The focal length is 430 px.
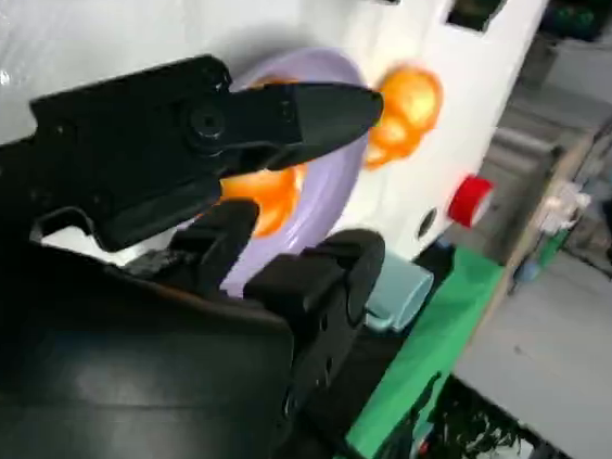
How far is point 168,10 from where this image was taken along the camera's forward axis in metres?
0.199

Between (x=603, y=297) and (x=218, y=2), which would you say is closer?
(x=218, y=2)

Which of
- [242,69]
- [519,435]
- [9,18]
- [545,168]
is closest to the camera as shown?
[9,18]

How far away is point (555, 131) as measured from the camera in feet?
6.121

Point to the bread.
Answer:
[271, 193]

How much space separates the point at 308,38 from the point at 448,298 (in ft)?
2.853

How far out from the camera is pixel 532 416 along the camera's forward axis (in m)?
2.529

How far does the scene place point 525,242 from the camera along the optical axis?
1844mm

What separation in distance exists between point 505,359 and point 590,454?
0.668 meters

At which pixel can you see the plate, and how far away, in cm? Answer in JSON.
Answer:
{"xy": [331, 176], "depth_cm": 37.5}

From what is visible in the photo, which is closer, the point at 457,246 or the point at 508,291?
the point at 457,246

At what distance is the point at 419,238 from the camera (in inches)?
29.07

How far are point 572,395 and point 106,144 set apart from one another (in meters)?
2.876

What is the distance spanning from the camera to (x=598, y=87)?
2778 millimetres

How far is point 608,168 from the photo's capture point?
2.385 metres

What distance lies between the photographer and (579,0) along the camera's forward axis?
97.04 inches

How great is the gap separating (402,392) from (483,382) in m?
2.123

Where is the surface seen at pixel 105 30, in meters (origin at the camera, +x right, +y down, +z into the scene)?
(-0.087, -0.086, 0.182)

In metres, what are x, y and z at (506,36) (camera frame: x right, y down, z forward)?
(0.256, -0.248, 0.547)
